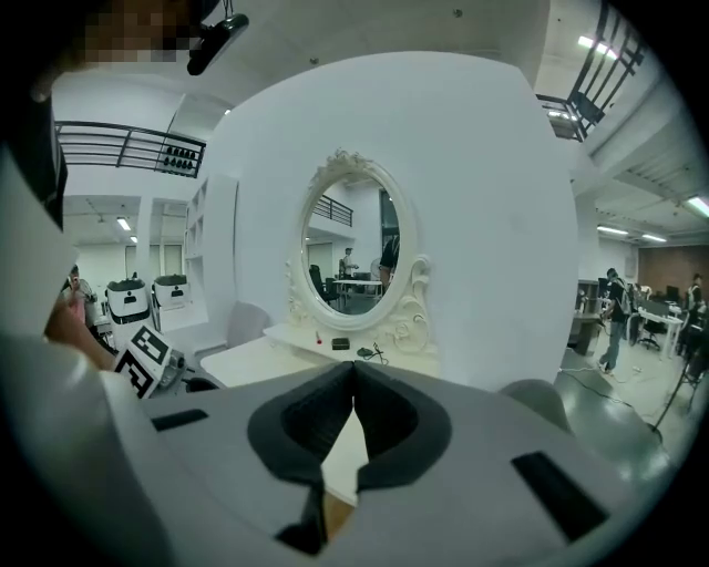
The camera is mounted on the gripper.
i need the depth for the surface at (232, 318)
45.1 in.
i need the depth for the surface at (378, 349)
22.1 in.
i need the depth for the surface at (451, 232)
17.9 in.
